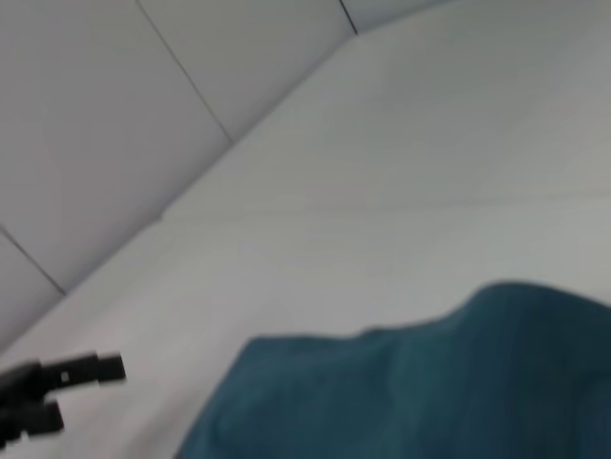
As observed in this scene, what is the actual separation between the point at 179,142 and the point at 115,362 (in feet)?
2.077

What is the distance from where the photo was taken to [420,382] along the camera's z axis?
0.342 m

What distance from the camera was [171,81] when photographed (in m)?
0.981

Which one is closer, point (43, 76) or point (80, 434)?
point (80, 434)

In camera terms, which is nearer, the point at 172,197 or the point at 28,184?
the point at 28,184

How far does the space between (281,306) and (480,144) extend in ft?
0.797

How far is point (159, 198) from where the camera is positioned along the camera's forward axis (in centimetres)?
97.4

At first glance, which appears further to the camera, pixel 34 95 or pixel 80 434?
pixel 34 95

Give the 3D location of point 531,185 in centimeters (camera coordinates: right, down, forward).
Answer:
(17.2, -3.7, 45.4)

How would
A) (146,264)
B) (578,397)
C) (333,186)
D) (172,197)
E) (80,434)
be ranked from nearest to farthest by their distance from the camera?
(578,397) → (80,434) → (333,186) → (146,264) → (172,197)

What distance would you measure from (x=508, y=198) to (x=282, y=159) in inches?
16.91

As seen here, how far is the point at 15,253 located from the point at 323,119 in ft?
1.594

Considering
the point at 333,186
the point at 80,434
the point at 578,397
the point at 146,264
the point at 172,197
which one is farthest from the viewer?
the point at 172,197

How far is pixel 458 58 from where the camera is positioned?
0.774 meters

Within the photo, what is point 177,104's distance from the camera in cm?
99.0

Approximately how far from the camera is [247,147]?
97.0 centimetres

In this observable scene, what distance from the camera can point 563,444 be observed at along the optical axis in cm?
26.0

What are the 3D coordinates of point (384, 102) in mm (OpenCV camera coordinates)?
(100, -177, 791)

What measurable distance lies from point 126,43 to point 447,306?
74.9 cm

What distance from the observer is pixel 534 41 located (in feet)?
2.251

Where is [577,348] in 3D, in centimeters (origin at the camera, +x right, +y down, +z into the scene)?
(13.9, 6.1, 30.6)

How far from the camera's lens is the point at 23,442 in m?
0.548

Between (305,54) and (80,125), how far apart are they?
479 mm
